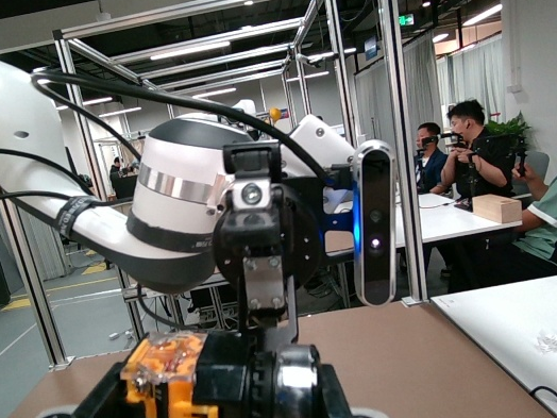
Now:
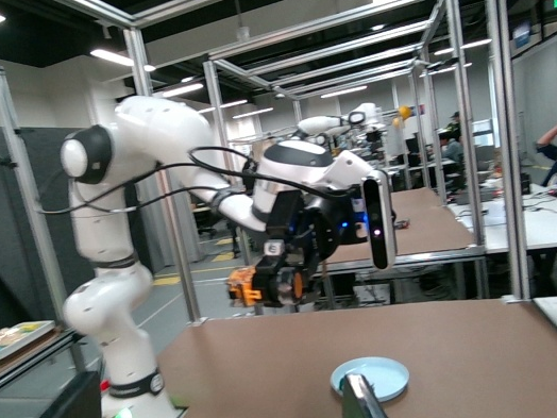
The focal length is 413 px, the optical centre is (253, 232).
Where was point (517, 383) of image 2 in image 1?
[444, 402]
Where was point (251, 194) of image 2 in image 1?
[127, 201]
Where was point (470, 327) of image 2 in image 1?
[379, 337]
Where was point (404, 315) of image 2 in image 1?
[308, 330]
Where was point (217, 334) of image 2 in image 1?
[89, 378]
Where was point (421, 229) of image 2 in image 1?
hidden
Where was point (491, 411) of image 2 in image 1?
out of view
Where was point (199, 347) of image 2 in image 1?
[64, 401]
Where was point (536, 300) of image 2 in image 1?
[433, 300]
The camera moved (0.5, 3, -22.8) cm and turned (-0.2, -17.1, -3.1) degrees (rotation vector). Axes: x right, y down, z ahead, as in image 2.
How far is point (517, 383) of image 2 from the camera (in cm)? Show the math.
Match in image 1: (444, 402)
Lens distortion: small
Without the rotation = (444, 402) rotated by (0.2, 17.1, 3.1) degrees = (610, 453)
Shift in x = 610 - 517 = 93 px
Pixels from centre = 610 - 253 = 357 px
Depth = (focal length * move right - pixels from centre * move ahead) / shift = (413 * 0.5 - 357 * (-22.8)) / 93 = (206.5 - (-8139.6)) / 93 = 8346.1 / 93 = 89.7 cm
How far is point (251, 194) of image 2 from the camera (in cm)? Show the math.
Match in image 1: (127, 201)
Lens distortion: small
Without the rotation = (127, 201) rotated by (0.2, 17.1, 3.1) degrees = (256, 198)
Shift in x = 256 - 251 = 5 px, too small to triangulate
Estimated depth ≈ 67.7 cm
